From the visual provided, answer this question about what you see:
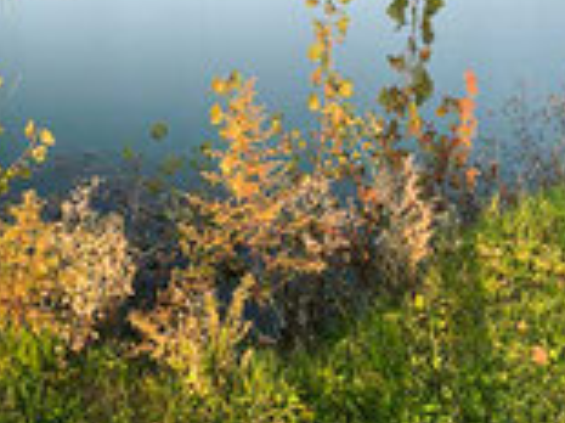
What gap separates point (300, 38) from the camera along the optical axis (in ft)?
46.8

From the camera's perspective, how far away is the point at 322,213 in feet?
22.5

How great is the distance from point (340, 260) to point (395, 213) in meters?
0.43

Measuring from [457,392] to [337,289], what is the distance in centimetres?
135

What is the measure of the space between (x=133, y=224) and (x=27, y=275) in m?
2.16

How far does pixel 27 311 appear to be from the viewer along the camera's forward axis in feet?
17.4

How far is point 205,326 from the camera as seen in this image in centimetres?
540

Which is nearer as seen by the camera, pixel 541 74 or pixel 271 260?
pixel 271 260

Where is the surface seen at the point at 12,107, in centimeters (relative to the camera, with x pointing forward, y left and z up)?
(1093, 242, 93)

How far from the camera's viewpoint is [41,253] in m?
5.33

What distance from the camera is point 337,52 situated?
526 inches

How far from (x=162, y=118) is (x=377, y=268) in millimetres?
4681

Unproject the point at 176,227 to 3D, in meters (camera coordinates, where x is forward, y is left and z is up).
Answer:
(6.87, 0.59, -0.09)

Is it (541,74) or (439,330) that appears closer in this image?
(439,330)

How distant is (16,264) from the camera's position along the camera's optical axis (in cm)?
534

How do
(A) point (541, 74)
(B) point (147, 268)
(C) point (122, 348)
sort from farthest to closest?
(A) point (541, 74) > (B) point (147, 268) > (C) point (122, 348)

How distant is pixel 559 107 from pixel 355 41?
12.6 ft

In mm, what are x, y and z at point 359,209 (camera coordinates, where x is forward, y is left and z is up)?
(7408, -427, 14)

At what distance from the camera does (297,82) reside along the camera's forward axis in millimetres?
12092

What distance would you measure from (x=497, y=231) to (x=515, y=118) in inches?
154

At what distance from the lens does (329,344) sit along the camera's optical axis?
5.86 m

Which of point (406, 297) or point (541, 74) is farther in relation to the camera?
point (541, 74)

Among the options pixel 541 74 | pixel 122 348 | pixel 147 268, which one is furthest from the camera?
pixel 541 74
